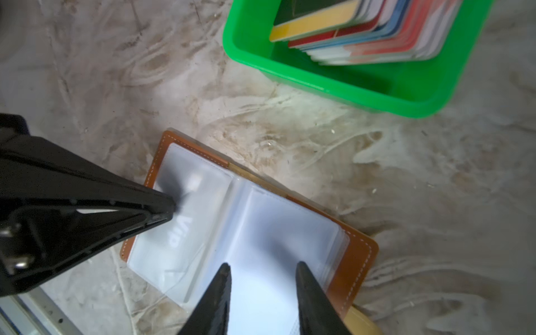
**Question:** What's the forward offset of the green tray seen at <427, 77> from the fingertips along the tool axis?
**Answer:** 2.1cm

**Question:** By how much, and which way, is the green tray seen at <427, 77> off to the side of the gripper?
**Answer:** 6.5cm to the right

**Question:** What up/down adjustment of the end effector, in its own frame, centers it on the green tray seen at <427, 77>?
**Answer:** 8.4cm up

